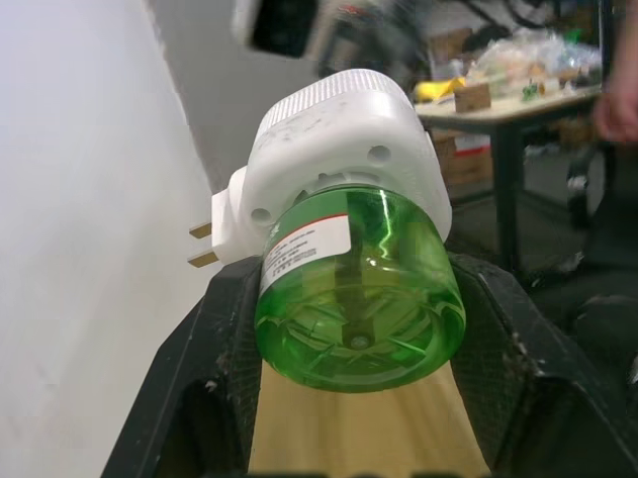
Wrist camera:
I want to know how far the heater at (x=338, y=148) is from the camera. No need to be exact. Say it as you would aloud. nine centimetres
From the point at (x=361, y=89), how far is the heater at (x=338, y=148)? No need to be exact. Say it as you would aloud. two centimetres
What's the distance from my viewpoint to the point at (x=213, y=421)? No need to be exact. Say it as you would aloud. six centimetres
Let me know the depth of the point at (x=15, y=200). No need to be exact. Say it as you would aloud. twenty-four centimetres
